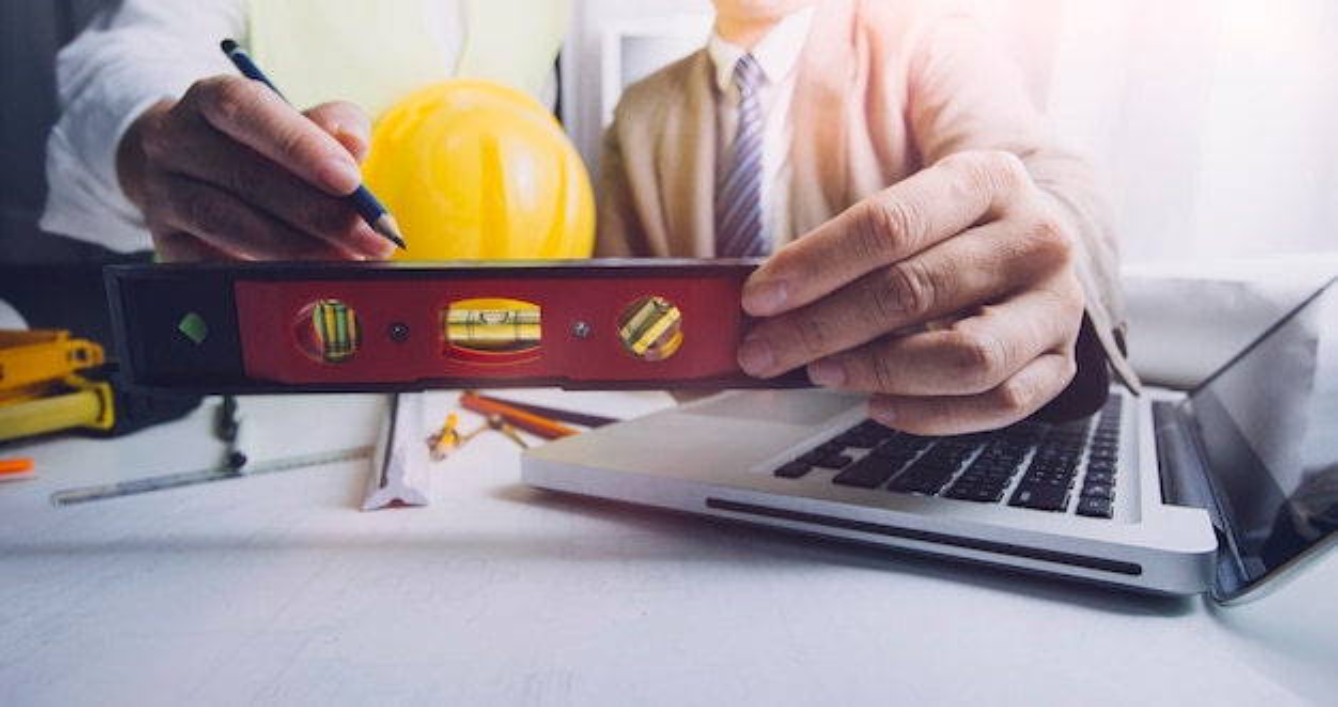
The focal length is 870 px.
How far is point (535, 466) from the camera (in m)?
0.47
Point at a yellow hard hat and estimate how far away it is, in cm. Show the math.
Position in the image: (481, 176)
Edges: (372, 135), (593, 218)
Span in pixels = sqrt((593 - 372)^2 + (218 - 135)^2) = 236 px
True span ≈ 18.5 cm
Distance = focal length * true span / span in pixels = 870 * 18.5 / 236 = 68.2 cm
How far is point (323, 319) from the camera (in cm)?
38.0
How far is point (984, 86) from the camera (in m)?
0.76
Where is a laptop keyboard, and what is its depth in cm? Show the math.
Position in the image: (982, 464)
Edges: (785, 464), (1114, 464)
Span in pixels = 1114 - 785 = 329 px
True span ≈ 16.2 cm
Distance = focal length * true span / span in pixels = 870 * 16.2 / 329 = 42.8 cm
